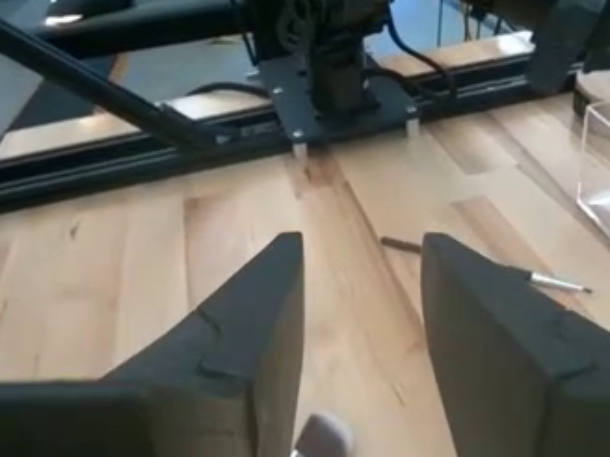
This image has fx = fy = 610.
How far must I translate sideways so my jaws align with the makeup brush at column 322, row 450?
Just about 0.5 centimeters left.
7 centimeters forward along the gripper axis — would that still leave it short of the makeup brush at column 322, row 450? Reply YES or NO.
YES
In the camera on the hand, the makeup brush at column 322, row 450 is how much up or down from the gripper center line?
I'd say 17.9 centimeters down.
